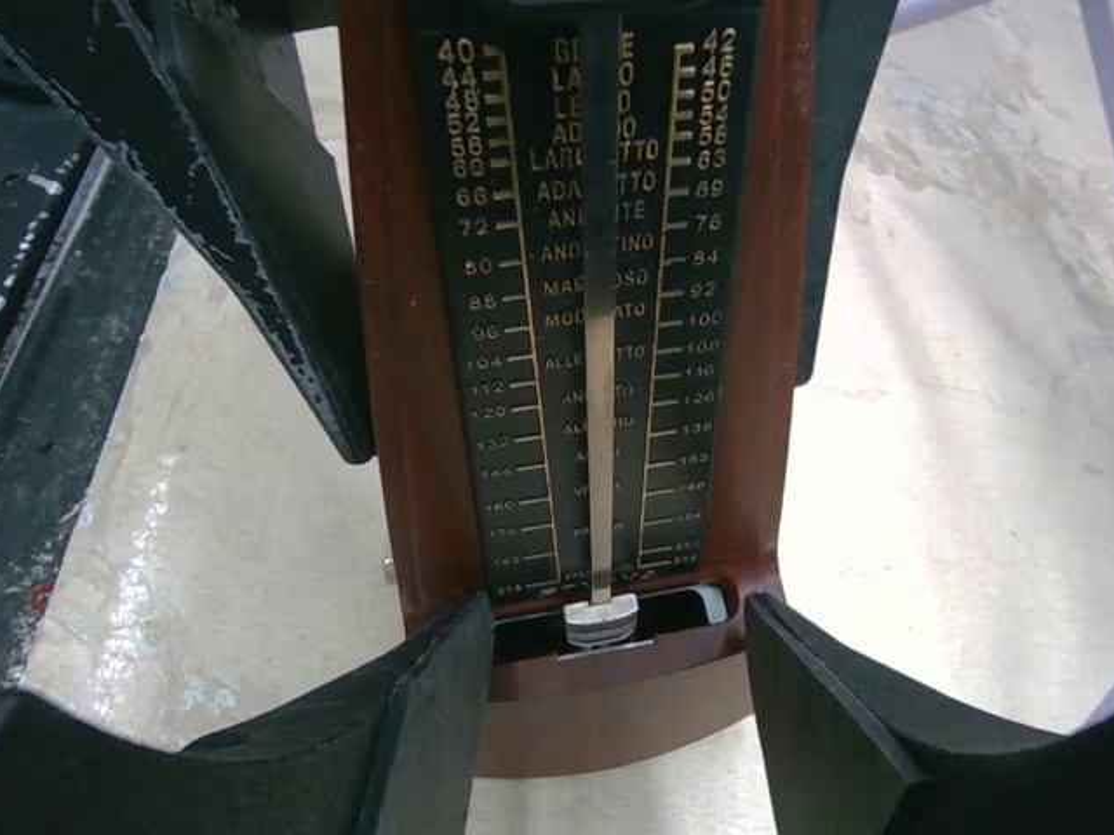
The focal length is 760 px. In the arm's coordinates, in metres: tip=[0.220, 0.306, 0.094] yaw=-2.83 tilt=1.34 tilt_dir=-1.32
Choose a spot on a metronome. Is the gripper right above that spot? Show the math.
Metronome: pixel (575, 348)
Spot straight below the gripper: (617, 612)
Error right in the image ~ -0.021 m
Error up in the image ~ 0.012 m
Image right, in the arm's axes = (cos(yaw), sin(yaw)) = (cos(-2.83), sin(-2.83)) = (-0.952, -0.307)
Image up, in the arm's axes = (-sin(yaw), cos(yaw)) = (0.307, -0.952)
Move = error right * image right + error up * image up = -0.021 * (-0.952, -0.307) + 0.012 * (0.307, -0.952) = (0.024, -0.005) m
Target = tip + move = (0.220, 0.306) + (0.024, -0.005) = (0.244, 0.301) m
Length of the move = sqrt(0.024**2 + (-0.005)**2) = 0.025 m
Lined up (within 0.02 m)? 0.025 >= 0.02, so no
